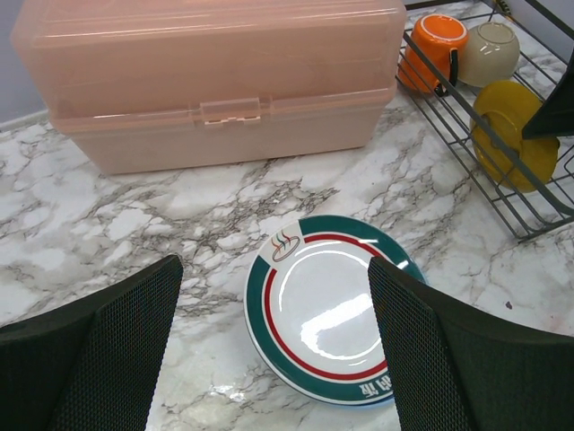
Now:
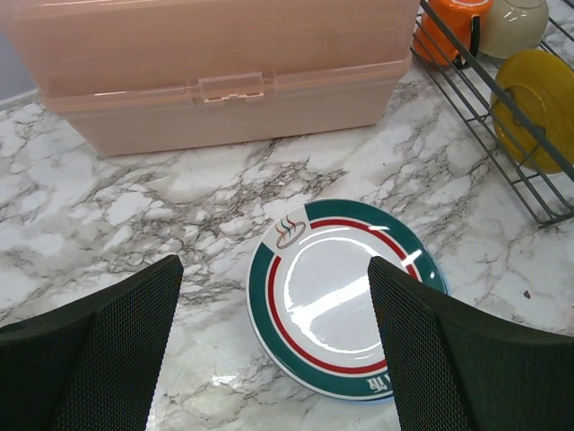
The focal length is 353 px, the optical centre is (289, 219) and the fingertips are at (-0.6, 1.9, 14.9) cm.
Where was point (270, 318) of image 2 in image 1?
[266, 328]
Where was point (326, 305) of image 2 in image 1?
[320, 315]
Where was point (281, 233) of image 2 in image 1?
[276, 247]
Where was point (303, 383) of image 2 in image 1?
[300, 390]
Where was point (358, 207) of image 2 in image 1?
[349, 222]
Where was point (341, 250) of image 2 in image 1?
[333, 262]
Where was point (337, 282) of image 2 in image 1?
[330, 293]
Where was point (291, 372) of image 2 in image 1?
[288, 378]
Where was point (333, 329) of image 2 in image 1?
[327, 336]
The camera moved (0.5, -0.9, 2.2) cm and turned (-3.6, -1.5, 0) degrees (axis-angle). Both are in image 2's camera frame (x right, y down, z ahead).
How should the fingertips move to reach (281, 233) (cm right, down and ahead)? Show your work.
In image 1: (276, 247)
Lens distortion: small
Without the rotation = (276, 247) rotated by (3.6, 1.5, 0) degrees = (285, 225)
Shift in y = 225 - 233 = -8 px, too small to triangulate
Depth ≈ 36.9 cm
Right of the camera = (x - centre x) × depth / focal length = (281 - 289) × 36.9 / 353 = -0.8 cm
Down from the camera = (y - centre y) × depth / focal length = (233 - 219) × 36.9 / 353 = 1.5 cm
From the fingertips = (right, down, depth) - fingertips = (-0.8, 1.5, 36.9) - (-0.6, 1.9, 14.9) = (-0.2, -0.4, 22.0) cm
Between the fingers? no
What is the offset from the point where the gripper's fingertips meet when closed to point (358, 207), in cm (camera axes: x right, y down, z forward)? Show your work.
In image 1: (349, 222)
Lens distortion: small
Without the rotation = (349, 222) rotated by (3.6, 1.5, 0) degrees = (359, 200)
Shift in y = 200 - 207 = -7 px, too small to triangulate
Depth ≈ 39.2 cm
Right of the camera = (x - centre x) × depth / focal length = (358 - 289) × 39.2 / 353 = 7.7 cm
Down from the camera = (y - centre y) × depth / focal length = (207 - 219) × 39.2 / 353 = -1.3 cm
From the fingertips = (right, down, depth) - fingertips = (7.7, -1.3, 39.2) - (-0.6, 1.9, 14.9) = (8.3, -3.2, 24.3) cm
Between the fingers? no
